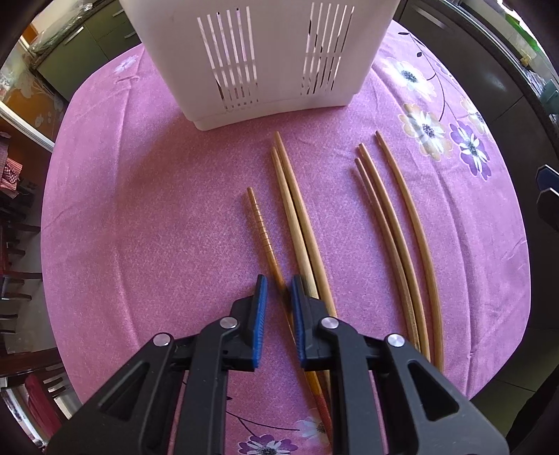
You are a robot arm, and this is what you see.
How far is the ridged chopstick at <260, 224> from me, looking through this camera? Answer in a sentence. The distance between the lens and the ridged chopstick at <260, 224> is 13.5 cm.
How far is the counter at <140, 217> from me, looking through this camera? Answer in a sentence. The distance between the lens and the counter at <140, 217> is 13.8 cm.
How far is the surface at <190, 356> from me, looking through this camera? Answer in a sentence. The distance between the lens and the surface at <190, 356> is 6.5 cm.
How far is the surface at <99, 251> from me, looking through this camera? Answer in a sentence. The distance between the lens and the surface at <99, 251> is 13.3 cm.
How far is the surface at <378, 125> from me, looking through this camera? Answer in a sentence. The distance between the lens and the surface at <378, 125> is 15.1 cm.
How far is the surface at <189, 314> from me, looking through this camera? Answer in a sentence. The distance between the lens and the surface at <189, 314> is 12.6 cm.
